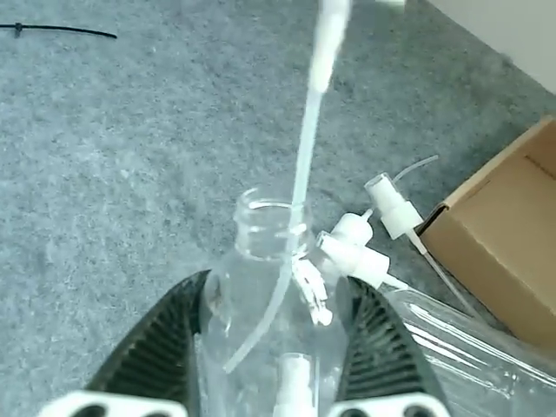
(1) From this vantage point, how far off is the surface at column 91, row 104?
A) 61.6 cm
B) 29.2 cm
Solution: B)
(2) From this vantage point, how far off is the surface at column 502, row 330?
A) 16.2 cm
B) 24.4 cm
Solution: B)
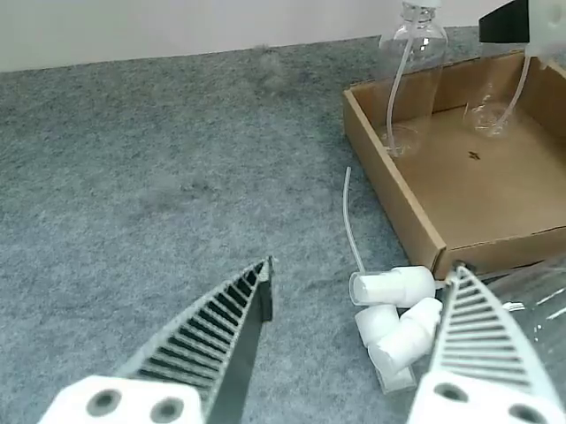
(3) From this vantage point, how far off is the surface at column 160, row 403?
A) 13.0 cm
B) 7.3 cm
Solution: B)
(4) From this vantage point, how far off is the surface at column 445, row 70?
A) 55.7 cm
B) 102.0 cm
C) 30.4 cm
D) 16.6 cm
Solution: C)
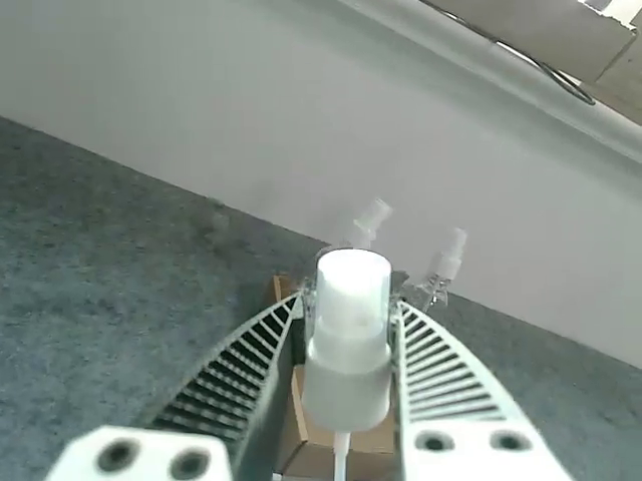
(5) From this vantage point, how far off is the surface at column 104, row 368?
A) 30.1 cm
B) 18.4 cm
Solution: A)
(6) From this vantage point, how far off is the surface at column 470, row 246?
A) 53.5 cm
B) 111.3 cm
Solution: A)
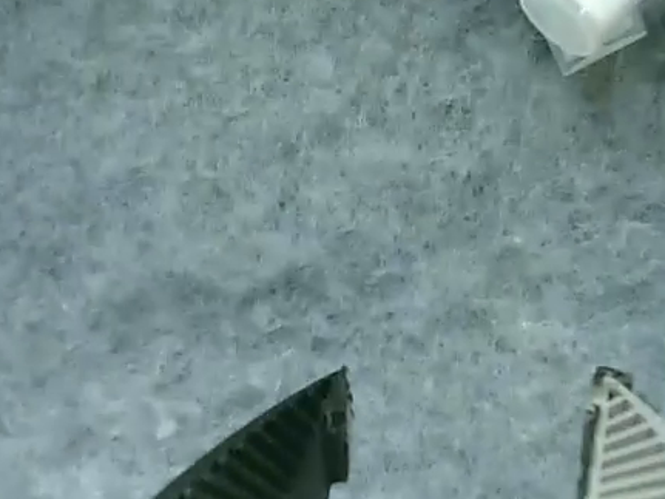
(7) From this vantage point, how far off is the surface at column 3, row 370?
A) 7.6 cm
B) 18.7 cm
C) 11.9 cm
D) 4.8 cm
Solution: B)
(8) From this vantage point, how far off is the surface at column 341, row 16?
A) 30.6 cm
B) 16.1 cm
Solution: B)
